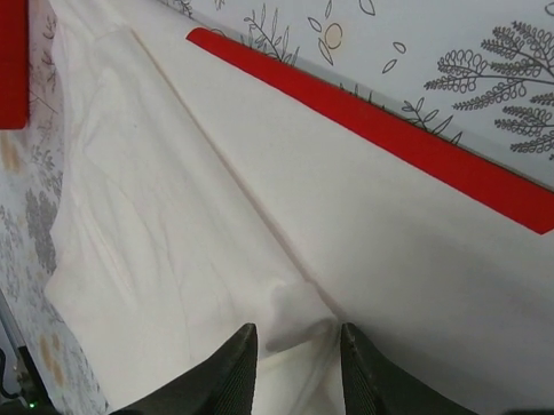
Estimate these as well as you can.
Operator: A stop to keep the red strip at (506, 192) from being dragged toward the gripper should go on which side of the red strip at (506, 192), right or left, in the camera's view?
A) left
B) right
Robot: A
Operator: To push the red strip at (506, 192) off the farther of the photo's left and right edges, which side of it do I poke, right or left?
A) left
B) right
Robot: B
